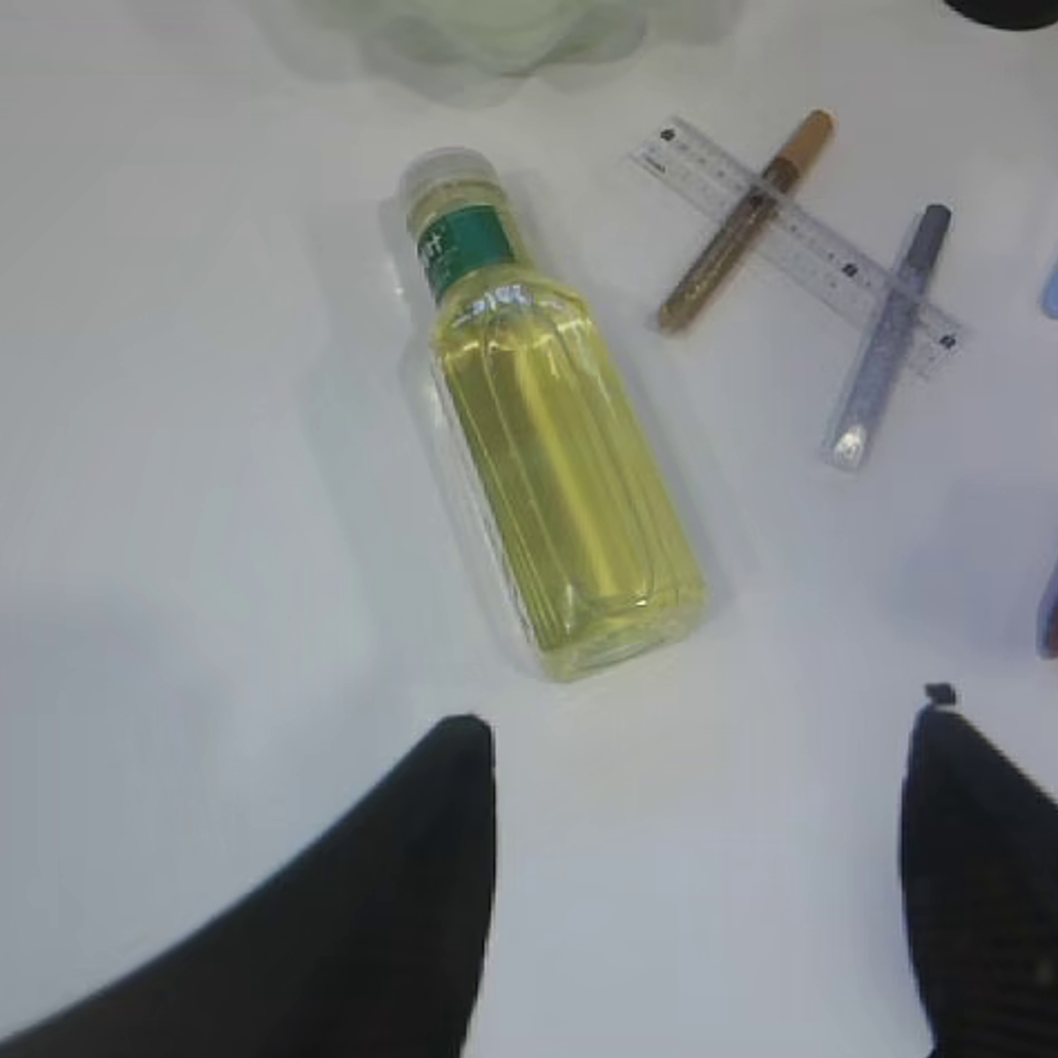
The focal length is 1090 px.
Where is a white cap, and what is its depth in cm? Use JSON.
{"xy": [447, 166], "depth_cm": 41.7}
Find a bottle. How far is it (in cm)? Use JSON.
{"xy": [585, 534], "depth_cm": 35.6}
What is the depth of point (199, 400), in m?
0.43
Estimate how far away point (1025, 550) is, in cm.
42.5
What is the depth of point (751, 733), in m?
0.39
